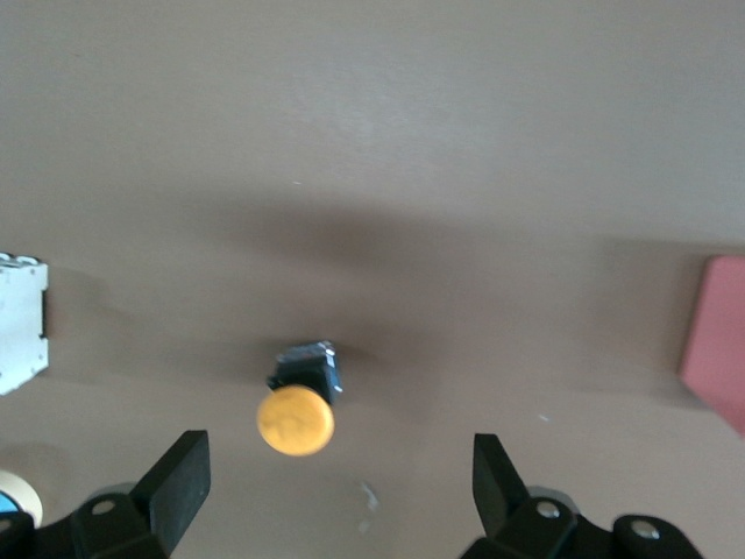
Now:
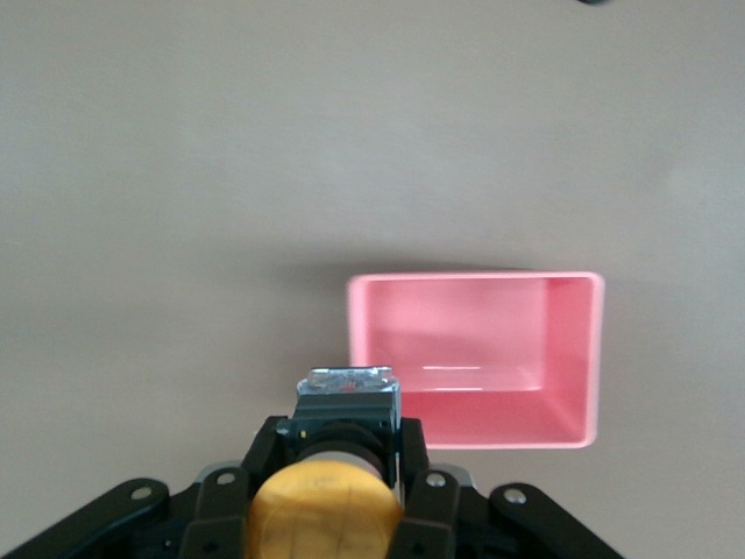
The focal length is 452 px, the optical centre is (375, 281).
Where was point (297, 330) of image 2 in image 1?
[614, 308]
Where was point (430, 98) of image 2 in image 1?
out of view
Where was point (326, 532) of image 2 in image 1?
moved
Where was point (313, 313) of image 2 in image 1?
[636, 292]
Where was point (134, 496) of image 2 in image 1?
on the gripper
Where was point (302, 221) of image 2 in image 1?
[648, 188]
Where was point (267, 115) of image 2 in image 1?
[638, 58]
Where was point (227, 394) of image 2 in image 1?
[521, 373]
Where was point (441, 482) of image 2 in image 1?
on the gripper
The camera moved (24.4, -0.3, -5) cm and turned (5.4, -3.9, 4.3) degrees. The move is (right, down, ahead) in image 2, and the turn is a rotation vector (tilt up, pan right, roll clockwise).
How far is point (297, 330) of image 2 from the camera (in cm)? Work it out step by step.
Match in image 1: (614, 308)
Lens distortion: small
Without the rotation = (614, 308) rotated by (-5.4, 3.9, -4.3) degrees = (660, 333)
Disparity in x = 660 − 297 = 363 px
Pixels from centre = 660 − 375 = 285 px
Depth = (focal length × move right − pixels from centre × move ahead) / disparity = (452 × 24.4 − 285 × (-5)) / 363 = (11028.8 − (-1425)) / 363 = 12453.8 / 363 = 34.3 cm
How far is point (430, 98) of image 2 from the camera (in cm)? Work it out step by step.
Match in image 1: out of view, so can't triangulate
Depth ≈ 31.5 cm
